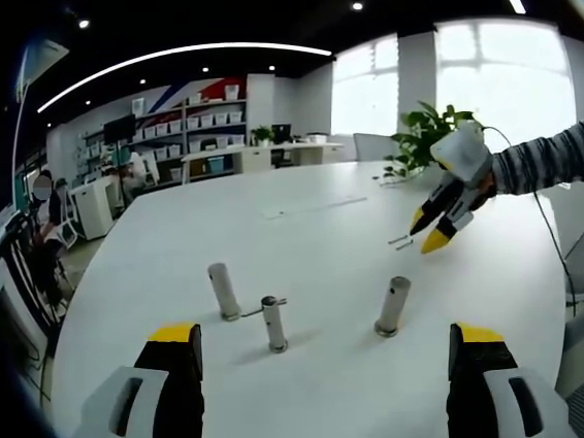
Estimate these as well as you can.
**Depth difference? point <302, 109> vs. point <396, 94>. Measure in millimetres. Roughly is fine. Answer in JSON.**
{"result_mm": 2526}

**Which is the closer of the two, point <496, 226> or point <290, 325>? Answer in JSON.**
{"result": "point <290, 325>"}

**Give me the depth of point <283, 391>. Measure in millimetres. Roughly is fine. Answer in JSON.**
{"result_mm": 139}

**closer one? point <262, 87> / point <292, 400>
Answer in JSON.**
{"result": "point <292, 400>"}

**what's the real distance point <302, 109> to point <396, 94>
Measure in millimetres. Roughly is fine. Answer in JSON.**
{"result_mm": 2970}

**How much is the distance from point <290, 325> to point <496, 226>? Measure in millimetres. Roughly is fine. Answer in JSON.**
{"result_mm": 592}

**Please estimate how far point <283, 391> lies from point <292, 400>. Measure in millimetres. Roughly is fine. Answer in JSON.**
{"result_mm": 12}

